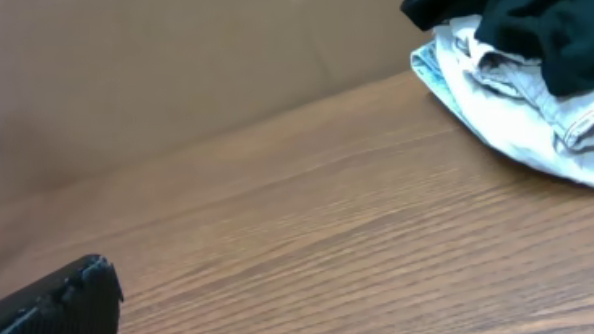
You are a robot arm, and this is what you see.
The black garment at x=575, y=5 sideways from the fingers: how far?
13.7cm to the right.
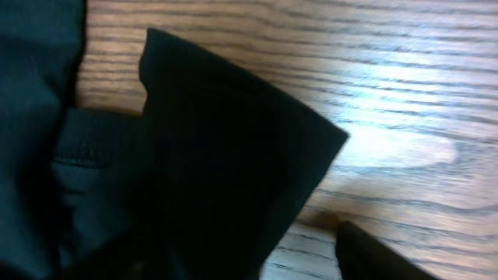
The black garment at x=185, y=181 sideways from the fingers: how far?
2.4cm to the left.
